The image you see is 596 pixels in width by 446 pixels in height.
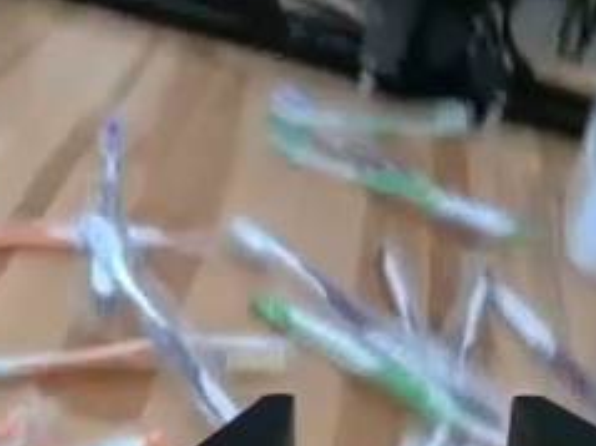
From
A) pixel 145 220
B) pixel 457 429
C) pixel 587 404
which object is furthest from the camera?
pixel 145 220

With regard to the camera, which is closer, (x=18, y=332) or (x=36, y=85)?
(x=18, y=332)

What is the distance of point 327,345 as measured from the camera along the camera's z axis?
405mm

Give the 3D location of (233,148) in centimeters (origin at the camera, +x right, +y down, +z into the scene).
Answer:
(-4.3, -4.9, 54.8)

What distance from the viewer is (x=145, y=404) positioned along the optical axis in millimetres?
358

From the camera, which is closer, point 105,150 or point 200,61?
point 105,150

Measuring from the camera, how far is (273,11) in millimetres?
671

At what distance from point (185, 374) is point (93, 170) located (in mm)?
180

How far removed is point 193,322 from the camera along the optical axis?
1.330 feet

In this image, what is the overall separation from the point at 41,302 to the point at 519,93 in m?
0.46

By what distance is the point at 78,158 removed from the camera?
1.638ft

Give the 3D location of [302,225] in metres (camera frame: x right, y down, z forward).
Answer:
(0.003, 0.002, 0.496)

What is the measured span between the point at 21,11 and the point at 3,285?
12.57 inches

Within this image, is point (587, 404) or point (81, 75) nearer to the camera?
point (587, 404)

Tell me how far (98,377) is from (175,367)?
0.115 ft

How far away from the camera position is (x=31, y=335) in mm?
376

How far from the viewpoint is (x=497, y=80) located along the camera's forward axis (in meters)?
0.66

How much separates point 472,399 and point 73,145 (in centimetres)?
28.8

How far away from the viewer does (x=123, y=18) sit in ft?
2.21

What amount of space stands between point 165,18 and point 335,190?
242 mm

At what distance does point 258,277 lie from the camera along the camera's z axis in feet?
1.46

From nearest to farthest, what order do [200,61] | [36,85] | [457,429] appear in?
[457,429], [36,85], [200,61]

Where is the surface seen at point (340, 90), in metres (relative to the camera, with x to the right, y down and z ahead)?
(0.034, -0.105, 0.659)
